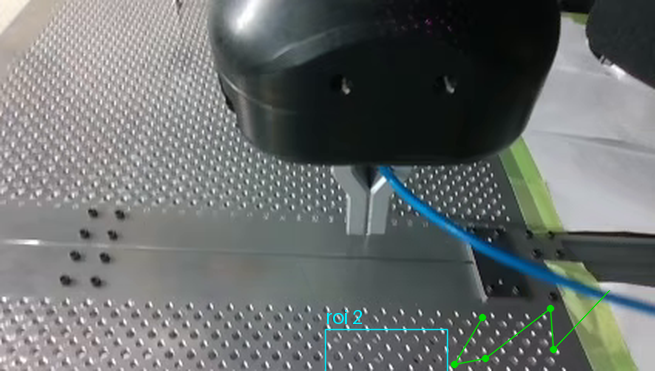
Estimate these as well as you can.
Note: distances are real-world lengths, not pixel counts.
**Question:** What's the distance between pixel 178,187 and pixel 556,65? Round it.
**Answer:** approx. 30 in

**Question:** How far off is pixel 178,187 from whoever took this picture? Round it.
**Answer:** approx. 23 in

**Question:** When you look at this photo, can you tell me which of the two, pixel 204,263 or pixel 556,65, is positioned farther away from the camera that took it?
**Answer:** pixel 556,65

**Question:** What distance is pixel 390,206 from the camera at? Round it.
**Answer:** approx. 24 in

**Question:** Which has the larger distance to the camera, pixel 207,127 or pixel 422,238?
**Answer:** pixel 207,127

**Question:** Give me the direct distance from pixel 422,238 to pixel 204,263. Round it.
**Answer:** approx. 10 in

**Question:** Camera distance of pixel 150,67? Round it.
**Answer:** approx. 29 in

